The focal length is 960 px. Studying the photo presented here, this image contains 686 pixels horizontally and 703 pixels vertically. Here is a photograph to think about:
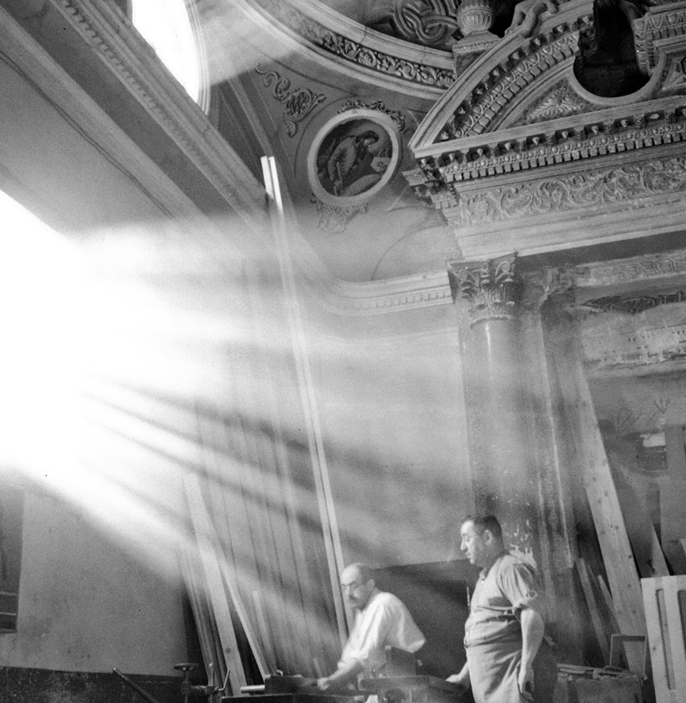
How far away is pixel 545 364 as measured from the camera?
832cm

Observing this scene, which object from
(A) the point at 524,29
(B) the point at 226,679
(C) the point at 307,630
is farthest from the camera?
(A) the point at 524,29

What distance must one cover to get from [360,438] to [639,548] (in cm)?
281

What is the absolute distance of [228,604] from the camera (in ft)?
21.0

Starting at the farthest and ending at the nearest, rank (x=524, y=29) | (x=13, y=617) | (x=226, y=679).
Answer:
(x=524, y=29) > (x=226, y=679) > (x=13, y=617)

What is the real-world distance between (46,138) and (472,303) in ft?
13.2

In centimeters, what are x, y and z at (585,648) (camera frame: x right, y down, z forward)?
(185, 226, 732)

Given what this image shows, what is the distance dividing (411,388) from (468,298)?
4.23 ft

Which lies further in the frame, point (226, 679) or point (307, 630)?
point (307, 630)

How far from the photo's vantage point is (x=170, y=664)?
20.2 ft

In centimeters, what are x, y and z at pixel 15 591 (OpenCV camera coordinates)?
(-162, 119, 474)

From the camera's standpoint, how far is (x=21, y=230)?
18.1 feet

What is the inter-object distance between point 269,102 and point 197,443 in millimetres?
4245

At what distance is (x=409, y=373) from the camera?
9.44m

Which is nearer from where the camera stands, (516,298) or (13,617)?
(13,617)

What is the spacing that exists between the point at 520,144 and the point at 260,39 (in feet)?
9.18

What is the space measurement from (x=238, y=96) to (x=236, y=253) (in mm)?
1826

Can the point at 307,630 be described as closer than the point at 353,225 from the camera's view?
Yes

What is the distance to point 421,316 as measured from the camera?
9.54 meters

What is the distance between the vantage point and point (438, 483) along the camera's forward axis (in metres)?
8.99

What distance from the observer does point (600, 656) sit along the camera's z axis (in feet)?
24.1

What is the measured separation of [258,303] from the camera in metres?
8.07

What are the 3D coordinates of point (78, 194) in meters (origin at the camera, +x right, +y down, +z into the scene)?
(-1.68, -1.00, 6.11)
